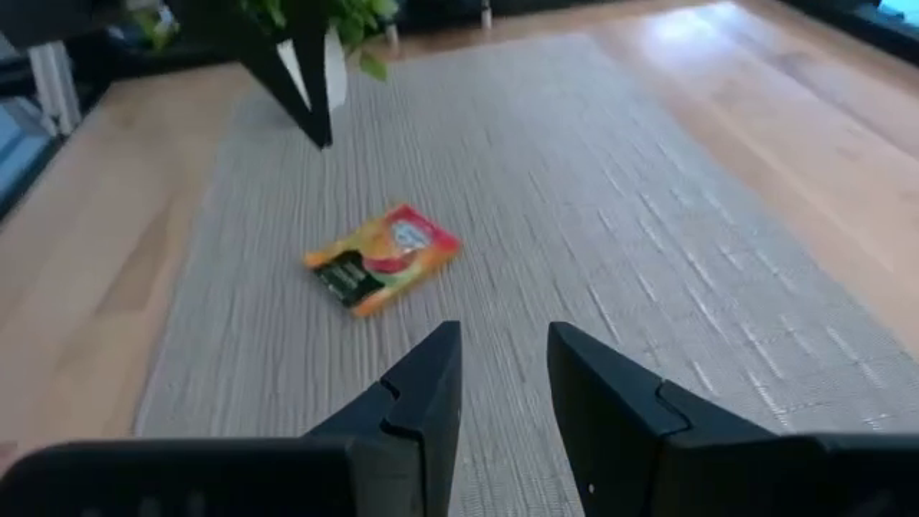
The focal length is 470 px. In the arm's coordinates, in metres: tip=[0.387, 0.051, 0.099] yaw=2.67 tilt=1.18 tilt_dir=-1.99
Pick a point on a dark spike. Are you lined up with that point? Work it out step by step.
Dark spike: at (310, 106)
Spot straight below the gripper: (532, 507)
Gap right in the image ≈ -0.091 m
Gap up in the image ≈ 0.156 m
Image right, in the arm's axes = (cos(yaw), sin(yaw)) = (cos(2.67), sin(2.67)) = (-0.891, 0.454)
Image up, in the arm's axes = (-sin(yaw), cos(yaw)) = (-0.454, -0.891)
Move = gap right · image right + gap up · image up = -0.091 · (-0.891, 0.454) + 0.156 · (-0.454, -0.891) = (0.010, -0.180) m
New position = tip + move = (0.387, 0.051) + (0.010, -0.180) = (0.397, -0.129) m
Length of the move = √(0.010² + (-0.180)²) = 0.180 m
Lined up (within 0.02 m)? 0.180 ≥ 0.02, so no
